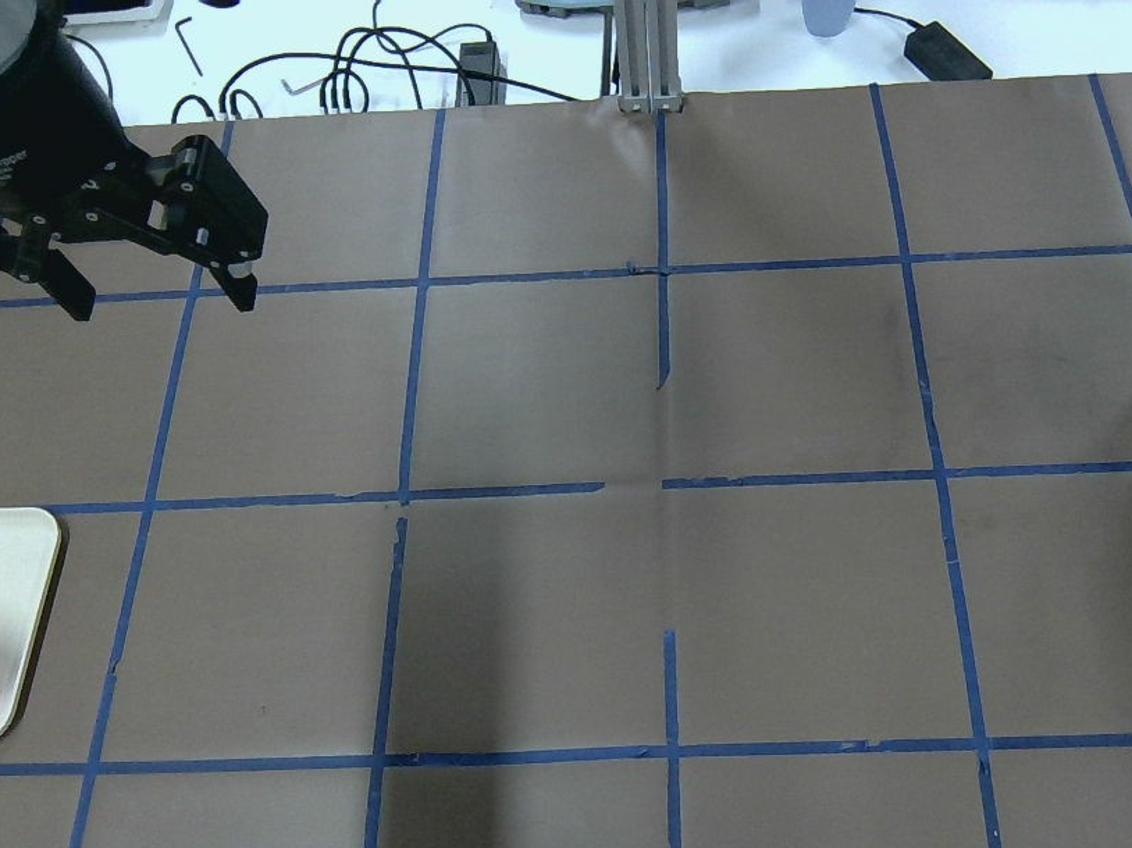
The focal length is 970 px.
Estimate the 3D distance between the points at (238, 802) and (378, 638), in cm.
16.8
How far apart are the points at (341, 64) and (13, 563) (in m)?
0.689
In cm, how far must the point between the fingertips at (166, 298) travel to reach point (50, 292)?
5.4
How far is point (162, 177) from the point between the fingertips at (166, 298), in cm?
10.9
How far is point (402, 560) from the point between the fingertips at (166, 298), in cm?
37.3
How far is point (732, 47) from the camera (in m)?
1.217
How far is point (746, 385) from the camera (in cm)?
92.0
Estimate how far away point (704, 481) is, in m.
0.882
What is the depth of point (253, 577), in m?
0.868
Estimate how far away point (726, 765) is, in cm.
77.7
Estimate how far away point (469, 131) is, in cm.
107.9
